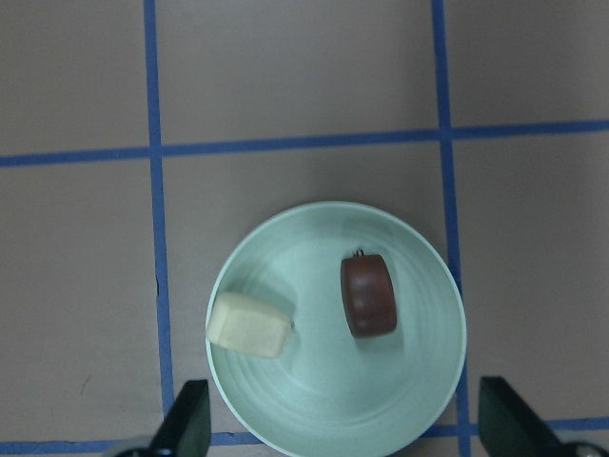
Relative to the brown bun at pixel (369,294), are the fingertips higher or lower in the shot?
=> The fingertips are lower in the shot.
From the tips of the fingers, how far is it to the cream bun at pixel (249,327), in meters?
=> Close to 0.170 m.
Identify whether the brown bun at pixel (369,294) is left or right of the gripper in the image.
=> Right, that's it.
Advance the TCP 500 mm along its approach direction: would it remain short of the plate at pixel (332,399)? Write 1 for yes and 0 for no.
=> 0
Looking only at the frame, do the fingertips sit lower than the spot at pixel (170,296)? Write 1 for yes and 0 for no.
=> 1.
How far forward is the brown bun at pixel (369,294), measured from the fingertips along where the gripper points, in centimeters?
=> 16.1 cm or so.
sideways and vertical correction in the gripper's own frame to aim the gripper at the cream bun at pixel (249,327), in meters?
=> The gripper should go 0.054 m to the left and 0.030 m down.
